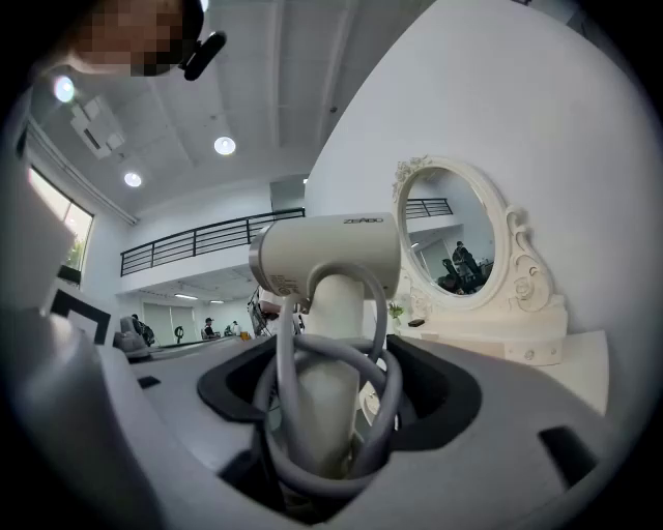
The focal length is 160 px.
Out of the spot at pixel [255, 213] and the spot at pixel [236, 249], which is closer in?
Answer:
the spot at pixel [236, 249]
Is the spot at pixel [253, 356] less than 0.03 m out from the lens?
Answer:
no
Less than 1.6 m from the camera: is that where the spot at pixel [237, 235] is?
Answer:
no
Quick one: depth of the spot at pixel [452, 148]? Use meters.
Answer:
around 0.41 m
